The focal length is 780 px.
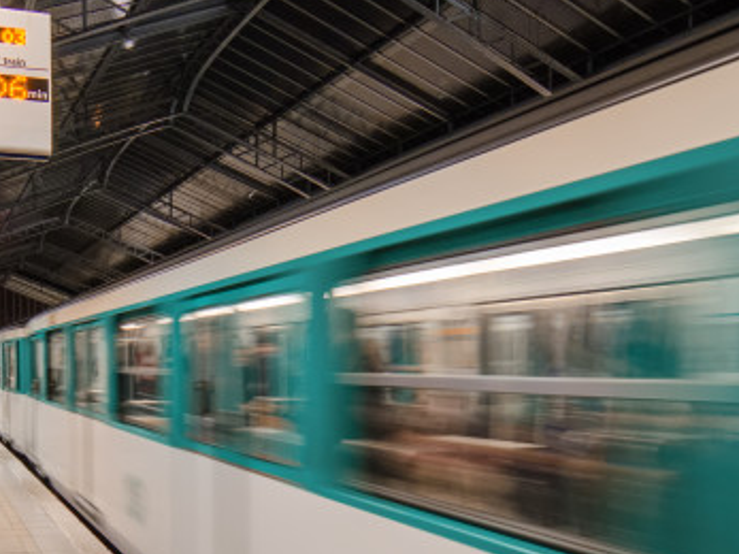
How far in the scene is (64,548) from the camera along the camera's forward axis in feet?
20.2

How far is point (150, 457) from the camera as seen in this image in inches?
188

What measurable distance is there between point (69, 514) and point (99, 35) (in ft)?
22.4

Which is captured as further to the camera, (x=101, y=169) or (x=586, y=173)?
(x=101, y=169)

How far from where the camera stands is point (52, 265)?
38268 millimetres

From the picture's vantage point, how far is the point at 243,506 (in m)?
3.46

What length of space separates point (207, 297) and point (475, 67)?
997cm

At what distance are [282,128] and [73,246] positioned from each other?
1873 centimetres

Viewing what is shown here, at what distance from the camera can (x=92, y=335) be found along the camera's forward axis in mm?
6395

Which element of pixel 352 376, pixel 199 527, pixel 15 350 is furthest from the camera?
pixel 15 350

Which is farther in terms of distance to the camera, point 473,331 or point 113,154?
point 113,154

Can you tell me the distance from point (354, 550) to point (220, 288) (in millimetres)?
1653

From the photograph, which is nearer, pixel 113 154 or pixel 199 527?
pixel 199 527

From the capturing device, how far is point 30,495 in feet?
28.3

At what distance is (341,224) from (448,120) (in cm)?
1196

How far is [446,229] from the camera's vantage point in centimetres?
226

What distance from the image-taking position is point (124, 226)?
93.1 feet

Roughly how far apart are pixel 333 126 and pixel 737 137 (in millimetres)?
15053

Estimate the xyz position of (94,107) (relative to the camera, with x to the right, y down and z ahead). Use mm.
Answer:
(-5699, -3525, 15715)

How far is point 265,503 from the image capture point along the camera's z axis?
10.7 ft

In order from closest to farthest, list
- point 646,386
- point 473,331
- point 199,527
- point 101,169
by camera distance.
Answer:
point 646,386 → point 473,331 → point 199,527 → point 101,169

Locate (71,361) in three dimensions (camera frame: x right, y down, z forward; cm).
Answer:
(-287, 81, 719)

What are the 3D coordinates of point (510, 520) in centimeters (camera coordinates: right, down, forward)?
(36, 63, 205)
